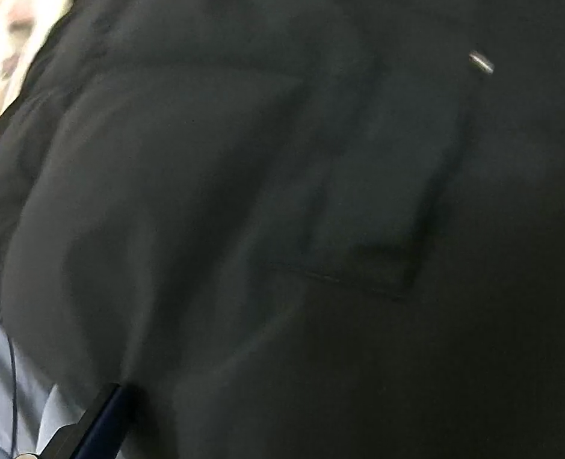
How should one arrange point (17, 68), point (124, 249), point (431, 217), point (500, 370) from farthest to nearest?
point (17, 68), point (124, 249), point (431, 217), point (500, 370)

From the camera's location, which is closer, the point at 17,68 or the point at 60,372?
the point at 60,372

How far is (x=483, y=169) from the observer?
0.100m

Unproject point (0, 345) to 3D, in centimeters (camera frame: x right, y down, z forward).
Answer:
(-25.0, 9.4, 24.6)

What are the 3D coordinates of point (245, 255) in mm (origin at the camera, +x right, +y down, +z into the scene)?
(-11, 8, 111)

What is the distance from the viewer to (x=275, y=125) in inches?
4.61

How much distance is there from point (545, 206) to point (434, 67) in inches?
2.40

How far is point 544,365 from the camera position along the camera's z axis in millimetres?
74

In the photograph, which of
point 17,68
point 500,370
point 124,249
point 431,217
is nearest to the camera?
point 500,370

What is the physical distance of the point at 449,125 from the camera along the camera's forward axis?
0.351 ft

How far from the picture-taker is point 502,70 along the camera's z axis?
0.107m

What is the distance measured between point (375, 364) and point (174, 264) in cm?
6.8

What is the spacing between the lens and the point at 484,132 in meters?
0.104

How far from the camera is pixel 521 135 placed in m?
0.098

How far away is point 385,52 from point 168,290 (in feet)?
0.373

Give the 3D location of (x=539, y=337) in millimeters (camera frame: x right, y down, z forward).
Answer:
(68, 24, 77)

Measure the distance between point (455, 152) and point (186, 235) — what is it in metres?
0.088

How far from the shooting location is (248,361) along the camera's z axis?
0.325 feet

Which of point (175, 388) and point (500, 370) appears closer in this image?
point (500, 370)

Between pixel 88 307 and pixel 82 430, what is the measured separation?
0.179 ft

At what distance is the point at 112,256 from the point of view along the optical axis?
123 mm

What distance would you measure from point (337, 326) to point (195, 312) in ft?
0.149

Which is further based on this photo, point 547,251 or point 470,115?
point 470,115
